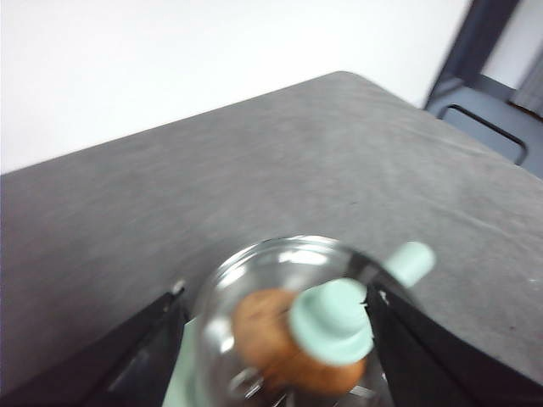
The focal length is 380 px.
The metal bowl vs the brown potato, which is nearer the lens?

brown potato

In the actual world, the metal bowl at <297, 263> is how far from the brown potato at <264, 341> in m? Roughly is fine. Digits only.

0.08

